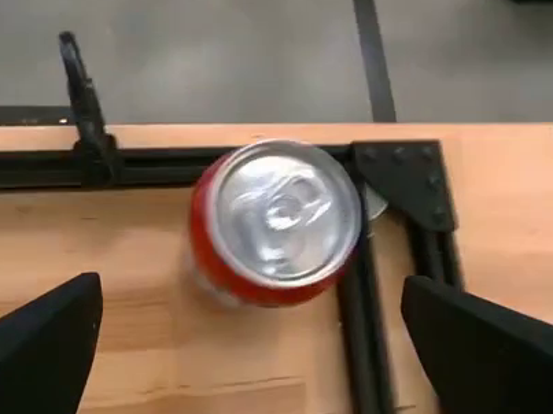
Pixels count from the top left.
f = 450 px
Distance of the red can located at 277,236 from the lens? Answer: 220 millimetres
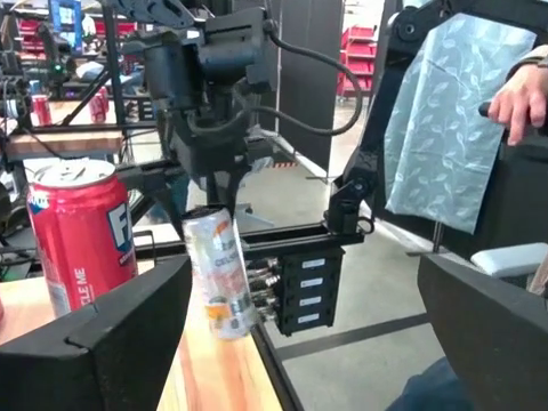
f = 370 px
Distance of the surface at 304,85 from the lens? Answer: 3656 millimetres
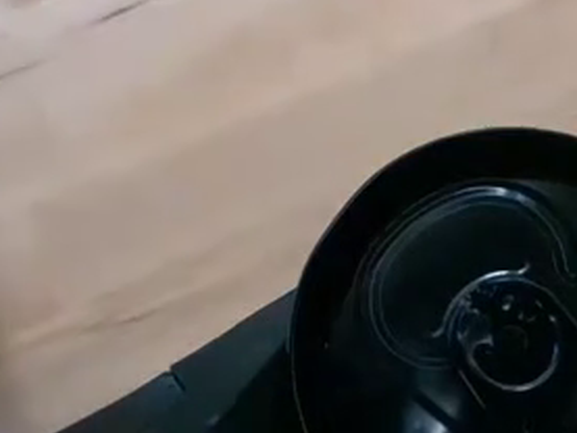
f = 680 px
Distance of the black-topped can located at 515,348 from the lens? Answer: 79 millimetres
